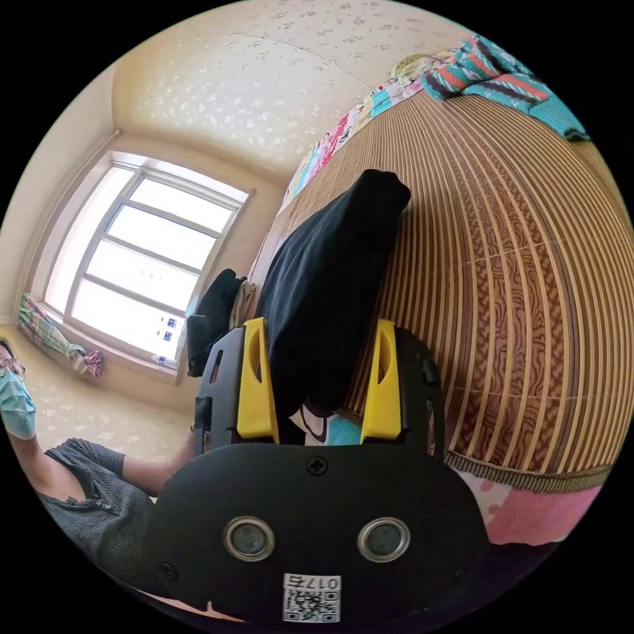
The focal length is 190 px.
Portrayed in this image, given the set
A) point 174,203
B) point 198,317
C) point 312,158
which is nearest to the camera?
point 198,317

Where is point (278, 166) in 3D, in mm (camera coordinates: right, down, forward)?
(-353, -1534, 1404)

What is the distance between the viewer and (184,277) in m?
1.491

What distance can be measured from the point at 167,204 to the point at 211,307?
172.9 centimetres

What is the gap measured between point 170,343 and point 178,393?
0.473m

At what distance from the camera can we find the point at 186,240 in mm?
1483

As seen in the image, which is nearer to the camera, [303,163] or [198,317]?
[198,317]

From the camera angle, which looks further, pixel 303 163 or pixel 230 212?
pixel 230 212

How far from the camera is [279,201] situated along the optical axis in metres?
1.689

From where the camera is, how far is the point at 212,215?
1.600 meters

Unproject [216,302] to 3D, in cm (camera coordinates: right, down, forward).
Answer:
(-43.6, -9.2, 74.9)

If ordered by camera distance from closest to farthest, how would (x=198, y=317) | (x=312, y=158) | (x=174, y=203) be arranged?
(x=198, y=317) < (x=312, y=158) < (x=174, y=203)

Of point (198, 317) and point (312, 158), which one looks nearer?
point (198, 317)

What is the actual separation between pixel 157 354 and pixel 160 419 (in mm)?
591

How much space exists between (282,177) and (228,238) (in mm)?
851

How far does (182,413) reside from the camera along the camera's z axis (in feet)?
4.425

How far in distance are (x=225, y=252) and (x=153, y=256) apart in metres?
0.774

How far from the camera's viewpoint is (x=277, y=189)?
1.666 m

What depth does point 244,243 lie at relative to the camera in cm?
156.6

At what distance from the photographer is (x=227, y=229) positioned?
155.9cm

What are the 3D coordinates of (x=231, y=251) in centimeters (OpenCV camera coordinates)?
(-76.1, -65.0, 152.2)

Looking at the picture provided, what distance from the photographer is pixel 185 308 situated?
1.497m

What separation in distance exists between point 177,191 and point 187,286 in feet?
3.717
